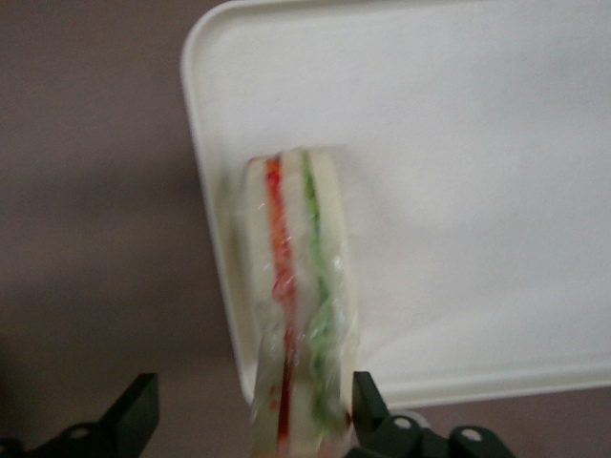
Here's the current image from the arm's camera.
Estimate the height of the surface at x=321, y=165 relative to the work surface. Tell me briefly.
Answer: Its height is 38 mm.
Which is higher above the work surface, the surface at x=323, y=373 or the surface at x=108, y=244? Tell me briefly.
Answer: The surface at x=323, y=373 is higher.
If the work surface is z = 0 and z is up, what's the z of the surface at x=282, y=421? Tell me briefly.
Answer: Its height is 109 mm.
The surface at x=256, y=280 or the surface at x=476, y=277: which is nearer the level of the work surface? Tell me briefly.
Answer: It's the surface at x=476, y=277.
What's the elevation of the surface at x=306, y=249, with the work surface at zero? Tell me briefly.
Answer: It's 74 mm up.
